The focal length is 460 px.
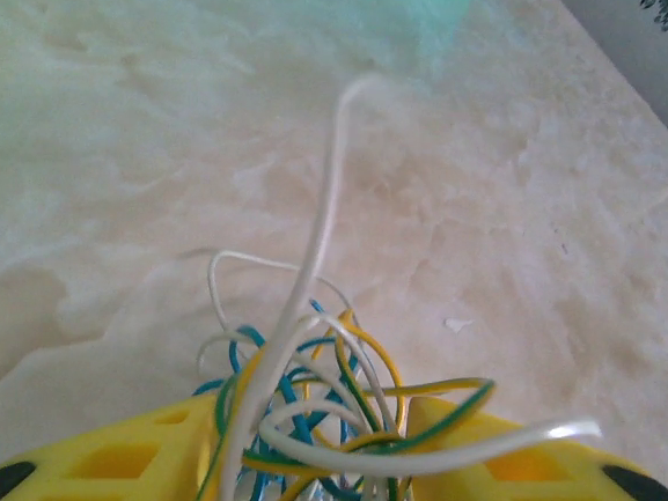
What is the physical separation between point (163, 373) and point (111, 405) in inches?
0.62

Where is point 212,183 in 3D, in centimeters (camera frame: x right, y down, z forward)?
(-4.5, -2.5, 16.5)

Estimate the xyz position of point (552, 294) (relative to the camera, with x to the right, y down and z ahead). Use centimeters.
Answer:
(11.3, 2.3, 23.9)

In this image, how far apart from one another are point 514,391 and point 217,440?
0.490 ft

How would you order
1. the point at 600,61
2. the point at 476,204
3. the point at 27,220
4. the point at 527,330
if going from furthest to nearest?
the point at 600,61 → the point at 476,204 → the point at 527,330 → the point at 27,220

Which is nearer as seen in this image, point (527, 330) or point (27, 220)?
point (27, 220)

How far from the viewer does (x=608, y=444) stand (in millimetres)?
206

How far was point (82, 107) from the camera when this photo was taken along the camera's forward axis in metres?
0.152

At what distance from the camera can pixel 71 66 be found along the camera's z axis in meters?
0.157

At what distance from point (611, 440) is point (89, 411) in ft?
0.704

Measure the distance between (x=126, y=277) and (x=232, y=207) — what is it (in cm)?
4.6

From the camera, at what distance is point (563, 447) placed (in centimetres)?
7.1

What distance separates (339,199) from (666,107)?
0.536 metres

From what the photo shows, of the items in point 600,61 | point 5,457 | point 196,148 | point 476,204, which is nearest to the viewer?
point 5,457

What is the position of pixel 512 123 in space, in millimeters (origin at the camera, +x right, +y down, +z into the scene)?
(119, -85, 309)

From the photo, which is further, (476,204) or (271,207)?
(476,204)

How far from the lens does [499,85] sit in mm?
328

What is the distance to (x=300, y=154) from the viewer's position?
0.195m

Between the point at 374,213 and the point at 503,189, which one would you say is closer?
the point at 374,213

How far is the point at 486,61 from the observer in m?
0.337

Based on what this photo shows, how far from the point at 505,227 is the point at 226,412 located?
200 mm

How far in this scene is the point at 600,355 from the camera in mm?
234

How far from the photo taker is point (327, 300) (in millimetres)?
166
